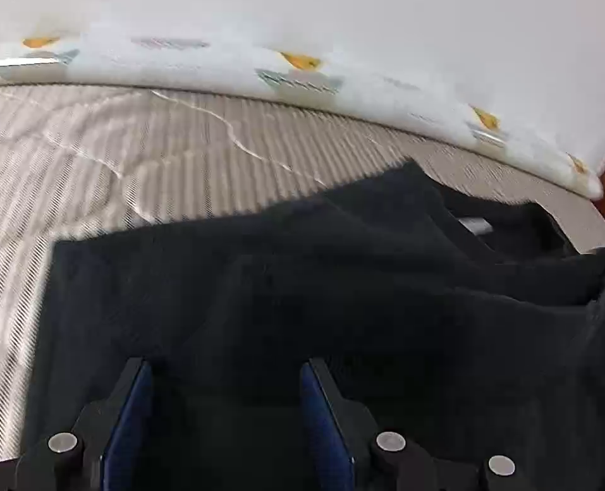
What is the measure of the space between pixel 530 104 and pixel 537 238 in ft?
0.815

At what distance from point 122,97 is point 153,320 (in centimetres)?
24.0

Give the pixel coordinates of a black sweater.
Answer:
(359, 285)

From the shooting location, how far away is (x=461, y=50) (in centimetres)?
39.0

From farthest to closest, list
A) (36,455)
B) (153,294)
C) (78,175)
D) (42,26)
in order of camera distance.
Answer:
(42,26), (78,175), (153,294), (36,455)

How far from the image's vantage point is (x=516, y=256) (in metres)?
0.302

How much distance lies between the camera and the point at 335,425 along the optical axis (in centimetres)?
8.9

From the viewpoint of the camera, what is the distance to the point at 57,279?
0.479ft

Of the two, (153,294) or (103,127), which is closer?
(153,294)

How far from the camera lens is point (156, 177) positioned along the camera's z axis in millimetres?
243

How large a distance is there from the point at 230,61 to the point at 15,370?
12.13 inches

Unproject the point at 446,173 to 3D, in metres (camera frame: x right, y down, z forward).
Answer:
(0.152, -0.075, 0.382)

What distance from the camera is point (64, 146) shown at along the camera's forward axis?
0.774 ft

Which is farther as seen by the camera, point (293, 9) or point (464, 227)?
point (293, 9)

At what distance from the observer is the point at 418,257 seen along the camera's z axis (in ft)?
0.729

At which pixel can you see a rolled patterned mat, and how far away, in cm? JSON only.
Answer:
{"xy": [296, 77], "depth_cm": 34.9}

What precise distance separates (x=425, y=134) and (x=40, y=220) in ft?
1.282

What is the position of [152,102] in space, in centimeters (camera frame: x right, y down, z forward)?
(-12.5, -12.7, 30.4)

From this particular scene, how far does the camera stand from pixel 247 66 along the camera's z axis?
1.095 feet
